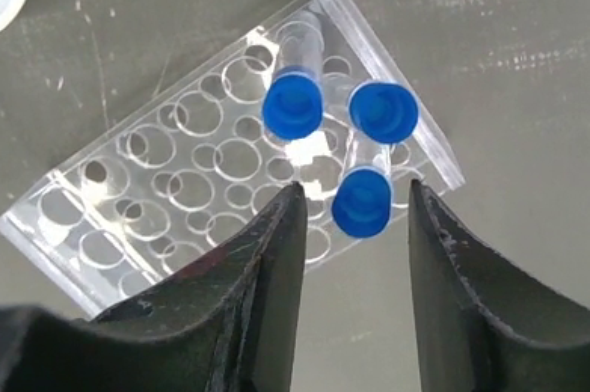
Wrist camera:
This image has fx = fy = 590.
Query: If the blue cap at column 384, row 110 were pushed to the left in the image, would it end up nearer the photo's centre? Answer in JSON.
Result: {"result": "yes"}
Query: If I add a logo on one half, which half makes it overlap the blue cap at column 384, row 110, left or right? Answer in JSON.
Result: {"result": "right"}
